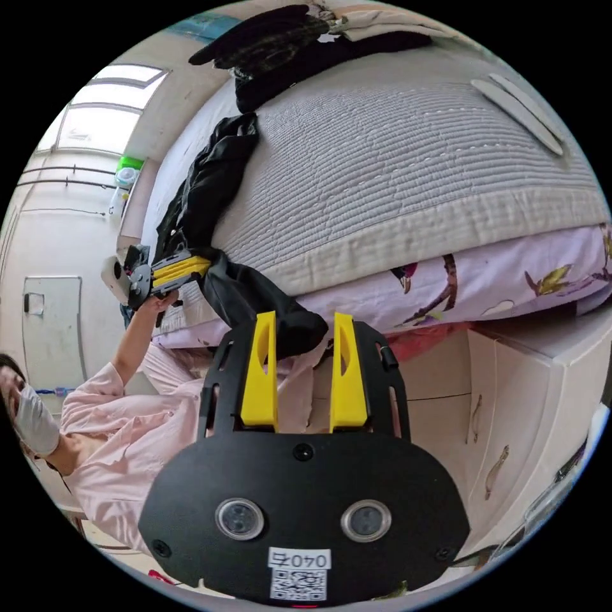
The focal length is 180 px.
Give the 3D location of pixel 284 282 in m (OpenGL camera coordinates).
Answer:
(-0.034, 0.047, -0.263)

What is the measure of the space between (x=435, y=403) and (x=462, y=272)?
739 millimetres

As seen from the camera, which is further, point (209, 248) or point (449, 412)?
point (449, 412)

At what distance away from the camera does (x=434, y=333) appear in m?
0.549

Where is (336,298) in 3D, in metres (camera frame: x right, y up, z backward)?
(0.038, 0.020, -0.234)

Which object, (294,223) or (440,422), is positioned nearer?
(294,223)

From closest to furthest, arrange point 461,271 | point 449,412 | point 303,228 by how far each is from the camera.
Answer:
point 461,271 → point 303,228 → point 449,412

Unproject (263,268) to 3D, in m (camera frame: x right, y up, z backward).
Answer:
(-0.071, 0.073, -0.280)

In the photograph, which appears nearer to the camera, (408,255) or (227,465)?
(227,465)

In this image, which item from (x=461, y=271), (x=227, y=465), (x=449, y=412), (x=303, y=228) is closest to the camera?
(x=227, y=465)

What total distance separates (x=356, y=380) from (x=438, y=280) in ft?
0.586

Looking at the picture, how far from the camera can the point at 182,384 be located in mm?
634

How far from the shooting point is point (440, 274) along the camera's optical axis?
17.1 cm

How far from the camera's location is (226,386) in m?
0.069

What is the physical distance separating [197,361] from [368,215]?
3.449 ft

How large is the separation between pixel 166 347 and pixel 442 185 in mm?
1063

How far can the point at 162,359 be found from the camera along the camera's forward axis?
0.725 metres

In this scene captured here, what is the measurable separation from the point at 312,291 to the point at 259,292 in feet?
0.258

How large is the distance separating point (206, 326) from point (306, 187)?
0.376 metres

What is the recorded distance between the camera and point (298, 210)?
0.241 m

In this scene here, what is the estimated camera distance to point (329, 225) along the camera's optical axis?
22.0 cm

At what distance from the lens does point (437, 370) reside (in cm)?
61.6

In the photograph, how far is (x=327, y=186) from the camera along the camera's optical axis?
211 mm
